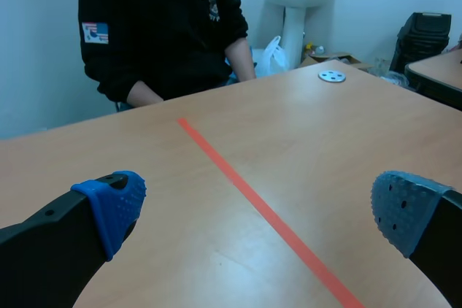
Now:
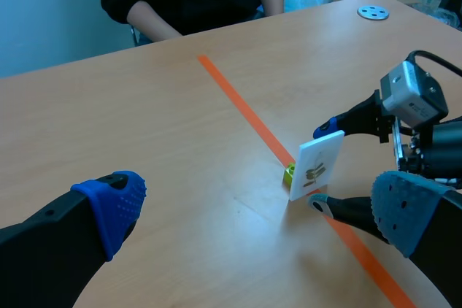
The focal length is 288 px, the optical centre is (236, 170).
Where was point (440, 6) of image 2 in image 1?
[390, 69]
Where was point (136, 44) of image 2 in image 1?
[118, 110]
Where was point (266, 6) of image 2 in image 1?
[238, 73]
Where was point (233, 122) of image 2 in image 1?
[213, 178]
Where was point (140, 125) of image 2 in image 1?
hidden
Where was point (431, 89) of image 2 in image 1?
moved
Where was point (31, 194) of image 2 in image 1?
hidden
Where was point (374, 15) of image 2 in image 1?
[332, 78]
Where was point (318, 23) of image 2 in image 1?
[285, 87]
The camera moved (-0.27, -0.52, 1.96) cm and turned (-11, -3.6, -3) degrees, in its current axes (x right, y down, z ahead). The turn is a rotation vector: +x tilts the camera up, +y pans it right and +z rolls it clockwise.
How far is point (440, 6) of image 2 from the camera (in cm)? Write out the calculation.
In image 1: (390, 69)
Lens distortion: small
Without the rotation = (390, 69) rotated by (11, 3.6, 3) degrees = (437, 6)
Shift in x = 437 - 440 = -3 px, too small to triangulate
Estimated depth ≈ 210.1 cm
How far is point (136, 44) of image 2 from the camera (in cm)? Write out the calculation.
In image 1: (118, 110)
Lens distortion: small
Without the rotation = (118, 110) rotated by (11, 3.6, 3) degrees = (137, 45)
Shift in x = 137 - 136 = 1 px, too small to triangulate
Estimated depth ≈ 98.2 cm
